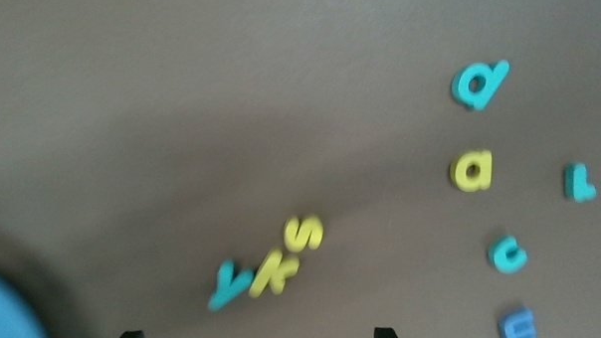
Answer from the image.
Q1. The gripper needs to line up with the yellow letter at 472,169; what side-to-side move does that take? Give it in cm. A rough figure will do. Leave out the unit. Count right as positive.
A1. +14

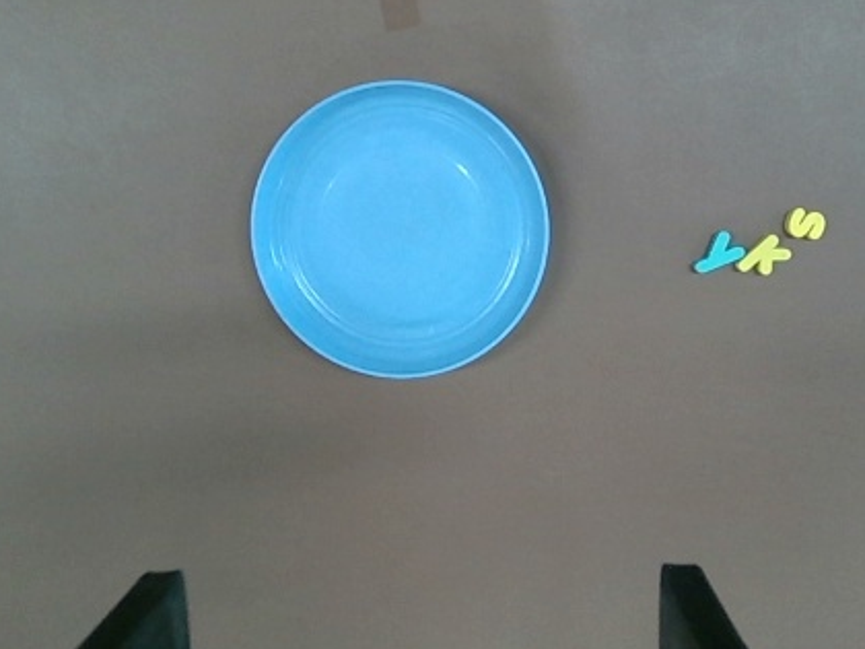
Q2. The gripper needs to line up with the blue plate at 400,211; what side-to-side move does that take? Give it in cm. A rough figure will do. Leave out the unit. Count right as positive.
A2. -4

